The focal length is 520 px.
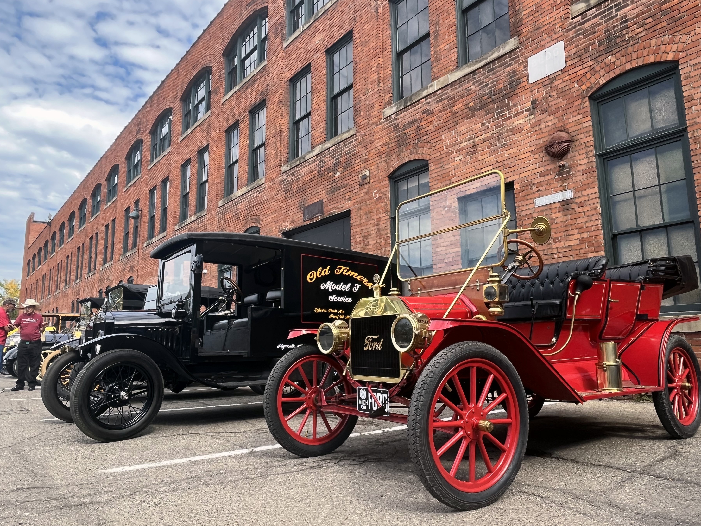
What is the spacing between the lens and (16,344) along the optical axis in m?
13.2

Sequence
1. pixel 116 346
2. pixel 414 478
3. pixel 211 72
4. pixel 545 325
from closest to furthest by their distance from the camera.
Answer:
pixel 414 478
pixel 545 325
pixel 116 346
pixel 211 72

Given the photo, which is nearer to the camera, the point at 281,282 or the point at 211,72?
the point at 281,282

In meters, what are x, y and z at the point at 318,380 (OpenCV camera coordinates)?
(-0.24, 0.90, 3.99)

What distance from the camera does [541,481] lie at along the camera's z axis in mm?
3159

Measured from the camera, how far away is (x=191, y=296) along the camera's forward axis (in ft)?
20.7

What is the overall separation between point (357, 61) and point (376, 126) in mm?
1819

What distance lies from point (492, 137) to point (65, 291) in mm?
34748

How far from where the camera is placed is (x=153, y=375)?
5166 mm

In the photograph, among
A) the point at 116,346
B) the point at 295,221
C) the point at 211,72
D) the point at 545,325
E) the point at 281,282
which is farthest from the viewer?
the point at 211,72

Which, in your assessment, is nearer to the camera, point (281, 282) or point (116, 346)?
point (116, 346)

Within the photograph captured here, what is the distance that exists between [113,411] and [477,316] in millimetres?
4163

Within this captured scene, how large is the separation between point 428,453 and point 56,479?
102 inches

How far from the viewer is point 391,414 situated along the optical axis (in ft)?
10.5

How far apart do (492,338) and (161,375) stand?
3451mm

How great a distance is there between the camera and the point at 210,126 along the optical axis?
59.2 ft

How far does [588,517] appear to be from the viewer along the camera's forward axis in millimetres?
2540

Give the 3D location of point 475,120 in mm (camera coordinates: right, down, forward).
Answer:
(2057, -2341, 8545)

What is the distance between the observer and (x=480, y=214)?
13.1 feet

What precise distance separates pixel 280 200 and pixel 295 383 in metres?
10.2

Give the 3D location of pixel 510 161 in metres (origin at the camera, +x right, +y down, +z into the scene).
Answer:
(2.44, -1.54, 7.93)

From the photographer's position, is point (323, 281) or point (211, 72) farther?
point (211, 72)

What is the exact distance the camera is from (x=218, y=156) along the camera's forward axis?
17.3m
